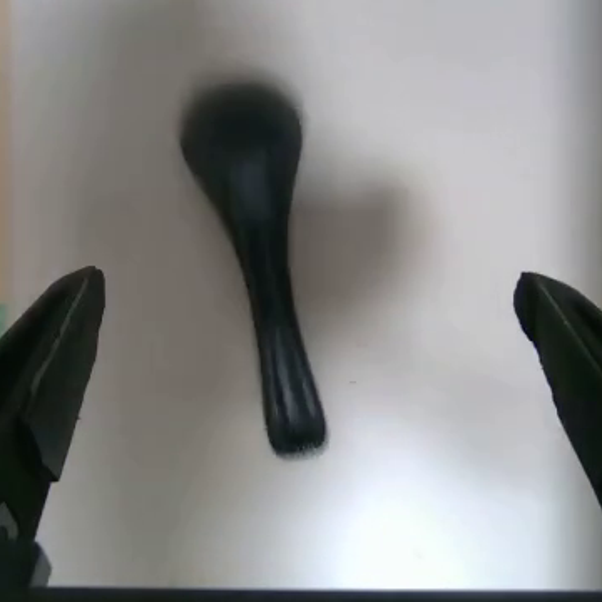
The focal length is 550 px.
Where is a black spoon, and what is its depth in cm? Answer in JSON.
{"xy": [263, 268], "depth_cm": 21.6}
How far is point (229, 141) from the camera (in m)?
0.21
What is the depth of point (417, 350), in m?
0.23
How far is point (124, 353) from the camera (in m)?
0.22
